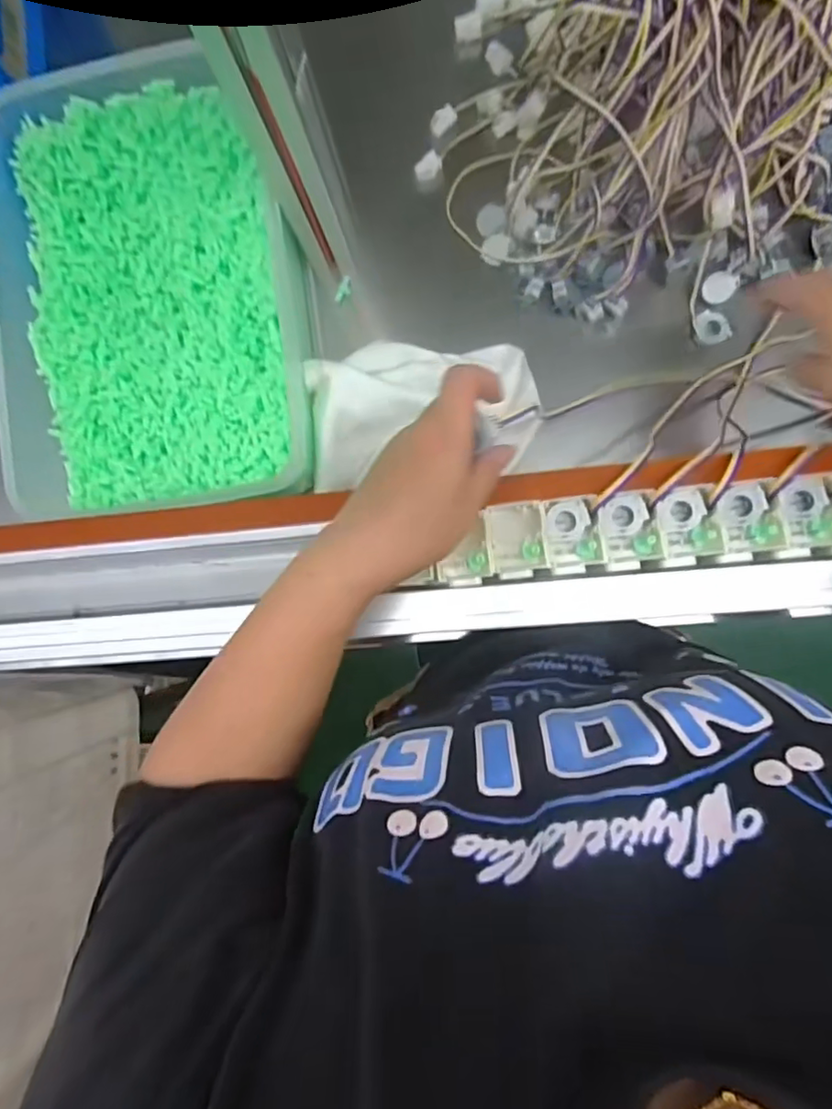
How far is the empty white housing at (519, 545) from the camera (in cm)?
37.7
